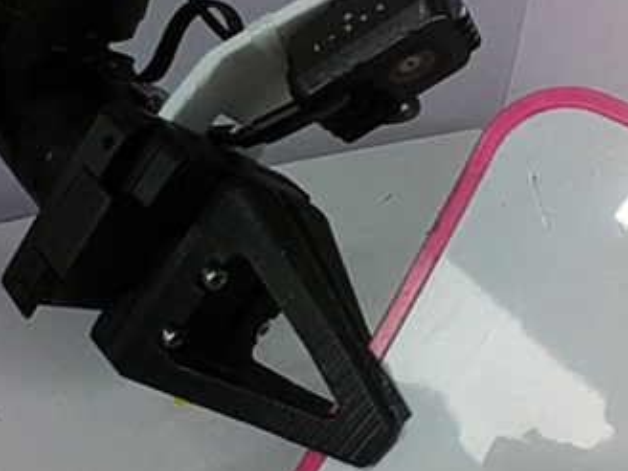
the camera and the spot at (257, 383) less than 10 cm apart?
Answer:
No
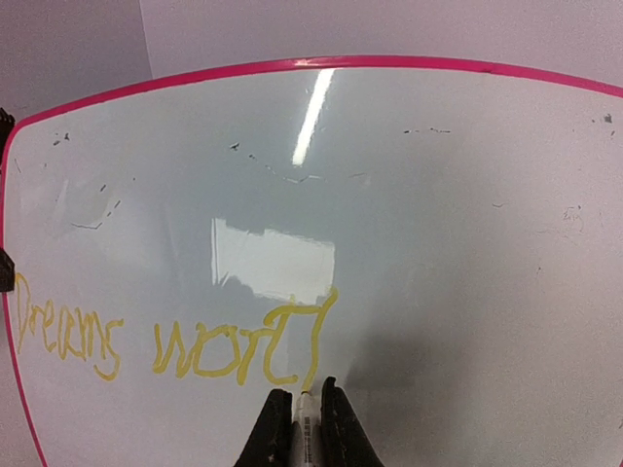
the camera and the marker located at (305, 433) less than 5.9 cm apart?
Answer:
No
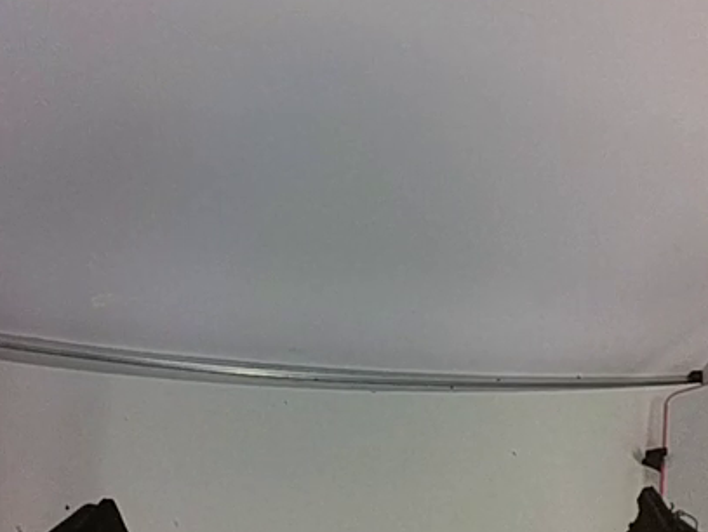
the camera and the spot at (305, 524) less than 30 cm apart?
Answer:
No
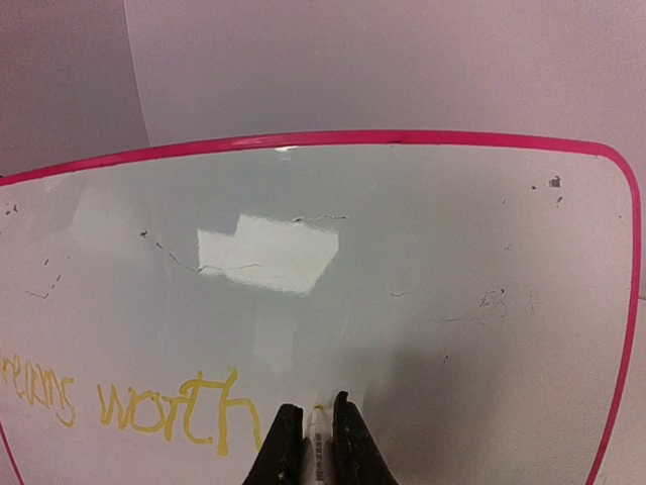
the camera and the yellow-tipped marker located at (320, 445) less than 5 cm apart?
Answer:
No
